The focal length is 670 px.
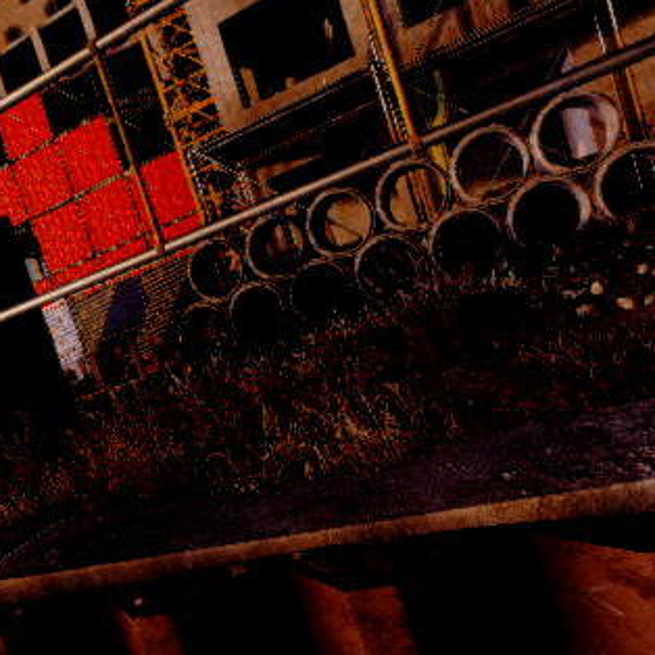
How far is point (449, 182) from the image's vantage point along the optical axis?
1208cm

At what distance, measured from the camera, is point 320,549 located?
1.59 meters

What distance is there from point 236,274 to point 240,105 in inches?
177

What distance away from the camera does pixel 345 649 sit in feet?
4.39

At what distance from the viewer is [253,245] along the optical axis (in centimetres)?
1307

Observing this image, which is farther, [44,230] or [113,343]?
[44,230]

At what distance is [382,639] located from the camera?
1.26 metres

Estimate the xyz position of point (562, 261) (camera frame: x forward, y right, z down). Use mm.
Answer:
(9915, 2972, -808)

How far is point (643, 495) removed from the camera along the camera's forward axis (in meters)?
1.42

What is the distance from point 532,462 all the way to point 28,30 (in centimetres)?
5686

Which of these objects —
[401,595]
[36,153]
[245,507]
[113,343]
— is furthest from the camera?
[36,153]

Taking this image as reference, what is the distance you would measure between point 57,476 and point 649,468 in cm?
287

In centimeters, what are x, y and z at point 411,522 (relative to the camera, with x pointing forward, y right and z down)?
(154, 18, 45)

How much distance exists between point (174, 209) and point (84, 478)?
130ft

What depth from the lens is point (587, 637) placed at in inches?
51.1

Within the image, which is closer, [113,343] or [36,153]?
[113,343]

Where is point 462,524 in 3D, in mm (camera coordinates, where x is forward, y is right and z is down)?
(1515, 277, 438)

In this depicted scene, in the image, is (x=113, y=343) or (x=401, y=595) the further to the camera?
(x=113, y=343)

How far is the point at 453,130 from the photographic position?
1.45m

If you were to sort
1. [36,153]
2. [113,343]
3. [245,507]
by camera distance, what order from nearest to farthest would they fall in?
[245,507] < [113,343] < [36,153]

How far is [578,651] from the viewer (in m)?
1.32

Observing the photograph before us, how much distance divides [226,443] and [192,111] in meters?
28.4

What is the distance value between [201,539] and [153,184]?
42.2 m
